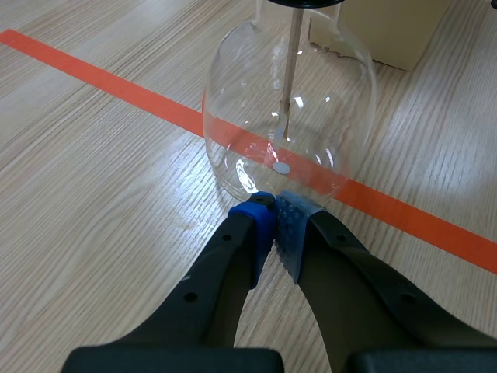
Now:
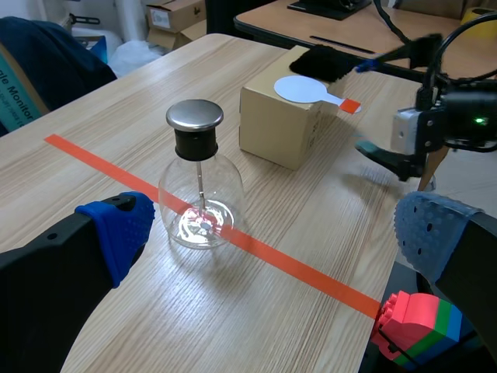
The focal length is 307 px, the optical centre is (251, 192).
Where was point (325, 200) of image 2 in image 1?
[476, 118]
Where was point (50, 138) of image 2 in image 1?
[4, 36]
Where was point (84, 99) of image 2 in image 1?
out of view
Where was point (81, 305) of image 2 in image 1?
on the gripper
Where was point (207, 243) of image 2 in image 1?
hidden
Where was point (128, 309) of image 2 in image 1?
hidden
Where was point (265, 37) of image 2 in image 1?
out of view
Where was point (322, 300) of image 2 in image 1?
out of view
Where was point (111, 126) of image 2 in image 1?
[99, 14]
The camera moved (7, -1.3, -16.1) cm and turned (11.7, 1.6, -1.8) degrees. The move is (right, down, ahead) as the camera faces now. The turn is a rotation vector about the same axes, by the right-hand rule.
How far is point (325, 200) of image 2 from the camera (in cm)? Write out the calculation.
In image 1: (476, 118)
Lens distortion: small
With the camera's turn undone = (476, 118) rotated by (-11.7, -1.6, 1.8) degrees = (459, 189)
Parallax in x = 459 − 325 = 134 px
Pixels from centre = 459 − 251 = 208 px
Depth = (focal length × move right − pixels from centre × move ahead) / parallax = (307 × 7 − 208 × (-16.1)) / 134 = (2149 − (-3348.8)) / 134 = 5497.8 / 134 = 41.0 cm
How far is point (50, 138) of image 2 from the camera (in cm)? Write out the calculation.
In image 1: (4, 36)
Lens distortion: small
With the camera's turn undone = (4, 36) rotated by (-11.7, -1.6, 1.8) degrees = (14, 99)
Parallax in y = 99 − 138 = -39 px
Pixels from centre = 99 − 192 = -93 px
Depth = (focal length × move down − pixels from centre × move ahead) / parallax = (307 × (-1.3) − (-93) × (-16.1)) / (-39) = (-399.1 − 1497.3) / (-39) = -1896.4 / (-39) = 48.6 cm
